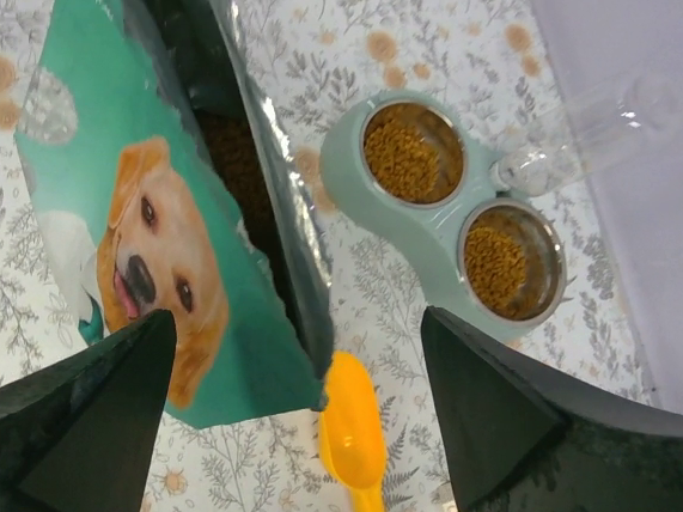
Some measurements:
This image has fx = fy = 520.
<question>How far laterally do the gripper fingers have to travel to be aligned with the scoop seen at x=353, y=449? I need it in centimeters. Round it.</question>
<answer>Right 5 cm</answer>
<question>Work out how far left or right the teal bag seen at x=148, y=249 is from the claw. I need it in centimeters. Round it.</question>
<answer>Left 6 cm</answer>
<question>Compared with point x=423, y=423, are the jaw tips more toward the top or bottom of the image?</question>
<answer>Top</answer>
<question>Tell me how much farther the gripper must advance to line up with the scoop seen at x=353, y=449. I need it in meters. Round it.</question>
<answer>Around 0.08 m</answer>
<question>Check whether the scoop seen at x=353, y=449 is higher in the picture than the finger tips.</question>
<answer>No</answer>
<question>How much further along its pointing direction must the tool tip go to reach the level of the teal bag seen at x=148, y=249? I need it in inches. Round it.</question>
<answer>Around 2 in</answer>
